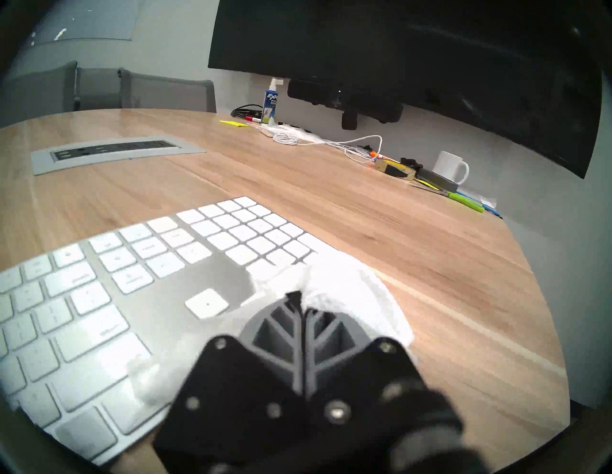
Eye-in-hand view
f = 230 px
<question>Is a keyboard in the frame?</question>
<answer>Yes.</answer>
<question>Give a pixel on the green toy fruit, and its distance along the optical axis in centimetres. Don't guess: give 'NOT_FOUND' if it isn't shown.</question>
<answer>NOT_FOUND</answer>
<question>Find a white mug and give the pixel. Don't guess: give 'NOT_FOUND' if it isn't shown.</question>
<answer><450, 165></answer>
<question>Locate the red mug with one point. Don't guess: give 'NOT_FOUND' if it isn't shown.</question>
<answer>NOT_FOUND</answer>
